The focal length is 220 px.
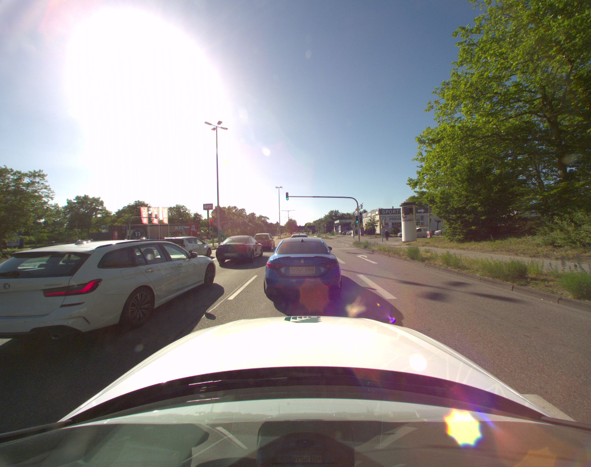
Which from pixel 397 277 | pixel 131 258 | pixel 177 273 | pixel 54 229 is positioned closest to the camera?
pixel 177 273

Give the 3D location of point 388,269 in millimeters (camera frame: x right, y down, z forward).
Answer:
(3673, 1515, 9105)

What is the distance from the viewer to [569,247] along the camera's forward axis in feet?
27.1

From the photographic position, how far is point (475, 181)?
544 inches

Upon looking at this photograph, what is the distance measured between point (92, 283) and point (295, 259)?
10.7 feet

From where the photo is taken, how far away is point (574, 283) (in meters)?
4.53

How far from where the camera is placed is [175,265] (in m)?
4.79

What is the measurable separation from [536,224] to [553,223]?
83cm

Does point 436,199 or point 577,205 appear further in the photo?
point 436,199

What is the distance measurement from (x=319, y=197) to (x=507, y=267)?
63.7 ft

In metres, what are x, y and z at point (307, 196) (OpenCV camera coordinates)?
(0.93, -3.93, 24.82)

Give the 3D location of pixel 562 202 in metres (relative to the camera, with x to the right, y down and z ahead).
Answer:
(11.51, -1.27, 9.69)

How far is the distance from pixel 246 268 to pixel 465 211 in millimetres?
15044

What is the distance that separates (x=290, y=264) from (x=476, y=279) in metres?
6.16

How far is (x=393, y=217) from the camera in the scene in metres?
55.0

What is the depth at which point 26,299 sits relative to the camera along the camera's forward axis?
2.66 m

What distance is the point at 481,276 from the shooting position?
6.81m

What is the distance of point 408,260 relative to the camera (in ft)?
37.2

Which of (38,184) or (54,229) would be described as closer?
(38,184)

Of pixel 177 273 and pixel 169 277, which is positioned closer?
pixel 169 277

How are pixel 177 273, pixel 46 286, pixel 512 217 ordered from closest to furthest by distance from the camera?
pixel 46 286 < pixel 177 273 < pixel 512 217

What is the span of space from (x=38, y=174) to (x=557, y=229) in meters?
38.7

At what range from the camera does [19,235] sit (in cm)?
1192
